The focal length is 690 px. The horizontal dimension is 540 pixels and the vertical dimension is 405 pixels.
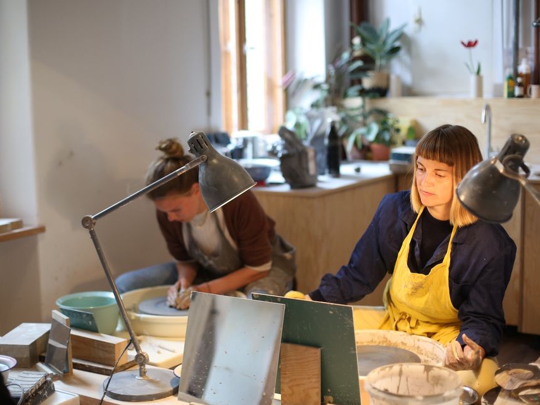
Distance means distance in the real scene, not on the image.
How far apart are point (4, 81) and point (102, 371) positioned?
1461 millimetres

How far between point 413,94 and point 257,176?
1.97m

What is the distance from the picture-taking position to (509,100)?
4278mm

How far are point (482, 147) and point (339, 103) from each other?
113 centimetres

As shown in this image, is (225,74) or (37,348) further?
(225,74)

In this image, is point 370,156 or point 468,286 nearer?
point 468,286

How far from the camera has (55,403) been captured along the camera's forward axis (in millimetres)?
1656

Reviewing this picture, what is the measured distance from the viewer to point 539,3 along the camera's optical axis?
4250 mm

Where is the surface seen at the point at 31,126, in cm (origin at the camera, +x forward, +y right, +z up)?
(280, -97, 31)

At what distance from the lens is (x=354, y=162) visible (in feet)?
15.4

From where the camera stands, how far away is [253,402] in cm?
155

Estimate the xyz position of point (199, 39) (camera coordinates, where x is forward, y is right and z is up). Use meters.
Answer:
(3.67, -0.38, 0.87)

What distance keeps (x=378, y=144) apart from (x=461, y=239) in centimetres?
273

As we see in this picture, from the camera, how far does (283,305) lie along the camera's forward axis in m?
1.54

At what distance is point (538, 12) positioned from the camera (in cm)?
427

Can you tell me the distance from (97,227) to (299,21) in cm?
261

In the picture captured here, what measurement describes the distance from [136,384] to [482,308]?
37.6 inches

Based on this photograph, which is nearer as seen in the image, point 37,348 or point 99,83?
point 37,348

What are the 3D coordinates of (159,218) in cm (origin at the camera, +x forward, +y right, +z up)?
(281, -45, -6)

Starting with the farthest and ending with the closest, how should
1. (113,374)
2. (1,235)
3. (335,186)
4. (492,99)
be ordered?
(492,99)
(335,186)
(1,235)
(113,374)

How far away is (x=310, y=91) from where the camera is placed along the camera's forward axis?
5.07m

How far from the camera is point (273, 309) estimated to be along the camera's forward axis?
1.56 meters

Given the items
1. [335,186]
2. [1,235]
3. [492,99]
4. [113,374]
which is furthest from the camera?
[492,99]
